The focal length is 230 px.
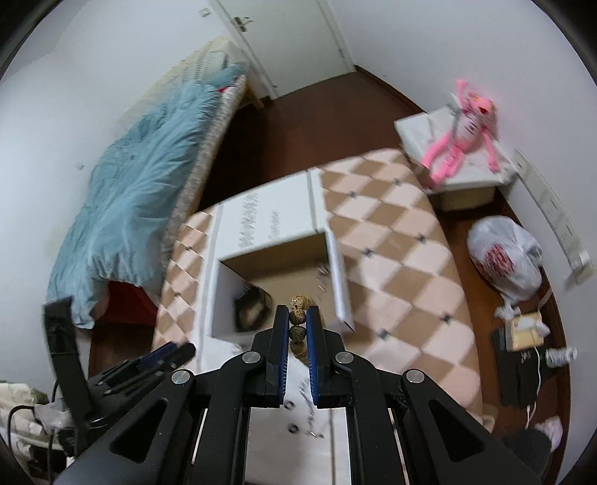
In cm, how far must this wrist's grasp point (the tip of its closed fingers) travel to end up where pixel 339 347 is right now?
4.3

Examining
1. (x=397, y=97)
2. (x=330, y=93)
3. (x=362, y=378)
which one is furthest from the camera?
(x=330, y=93)

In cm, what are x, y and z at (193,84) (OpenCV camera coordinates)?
(-74.4, -121.8, 119.7)

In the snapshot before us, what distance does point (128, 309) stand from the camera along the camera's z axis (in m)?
0.691

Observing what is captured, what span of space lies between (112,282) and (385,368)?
28.90 inches

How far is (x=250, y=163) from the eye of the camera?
57.33 inches

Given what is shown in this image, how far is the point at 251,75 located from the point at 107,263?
221.5 centimetres

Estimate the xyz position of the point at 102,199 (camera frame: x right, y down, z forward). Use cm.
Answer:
(-129.7, -36.6, 109.3)

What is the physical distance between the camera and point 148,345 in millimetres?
1010

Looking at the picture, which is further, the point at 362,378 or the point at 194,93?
the point at 194,93

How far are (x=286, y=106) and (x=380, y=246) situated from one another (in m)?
2.007

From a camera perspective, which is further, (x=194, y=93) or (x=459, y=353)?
(x=194, y=93)

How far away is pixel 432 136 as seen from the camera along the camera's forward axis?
27.72 inches

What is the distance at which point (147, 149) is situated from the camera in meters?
1.025

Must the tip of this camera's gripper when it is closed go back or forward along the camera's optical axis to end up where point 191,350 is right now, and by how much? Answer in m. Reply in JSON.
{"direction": "forward", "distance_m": 0.077}

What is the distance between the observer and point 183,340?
14.88 inches

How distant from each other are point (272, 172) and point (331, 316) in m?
1.167

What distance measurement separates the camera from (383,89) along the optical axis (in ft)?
4.585

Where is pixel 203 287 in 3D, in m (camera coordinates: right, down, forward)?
(-0.182, 0.065, 0.423)

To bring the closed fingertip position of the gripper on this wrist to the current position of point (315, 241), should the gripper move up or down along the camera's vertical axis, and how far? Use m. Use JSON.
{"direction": "up", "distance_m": 0.052}

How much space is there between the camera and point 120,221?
48.3 centimetres

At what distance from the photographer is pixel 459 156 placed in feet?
1.976

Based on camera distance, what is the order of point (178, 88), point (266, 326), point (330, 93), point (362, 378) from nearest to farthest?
point (362, 378), point (266, 326), point (178, 88), point (330, 93)

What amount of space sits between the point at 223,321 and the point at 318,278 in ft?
0.499

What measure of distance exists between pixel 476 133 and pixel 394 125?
2.308 ft

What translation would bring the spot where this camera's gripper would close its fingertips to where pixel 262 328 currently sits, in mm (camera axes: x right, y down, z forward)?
(-52, 75, 198)
